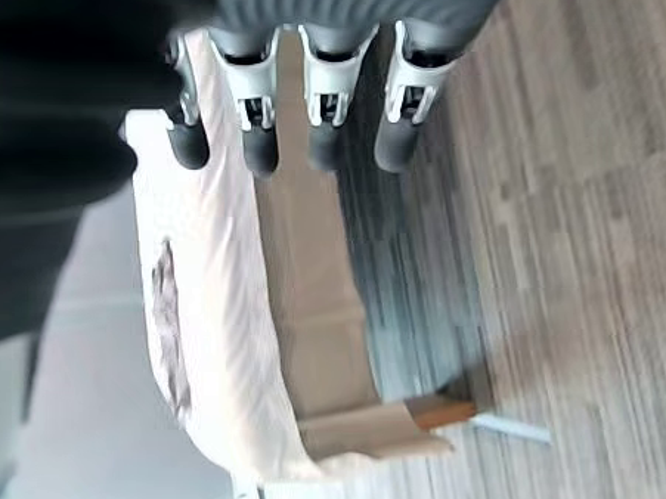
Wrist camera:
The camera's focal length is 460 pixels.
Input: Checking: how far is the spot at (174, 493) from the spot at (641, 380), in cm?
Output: About 220.7cm.
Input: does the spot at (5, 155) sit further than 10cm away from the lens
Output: No.
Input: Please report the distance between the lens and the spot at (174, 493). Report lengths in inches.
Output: About 90.2in.
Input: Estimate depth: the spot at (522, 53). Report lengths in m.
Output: About 0.923m.
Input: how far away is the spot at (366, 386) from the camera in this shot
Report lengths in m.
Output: About 0.947m.
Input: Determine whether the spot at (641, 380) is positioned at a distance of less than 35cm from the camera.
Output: No.
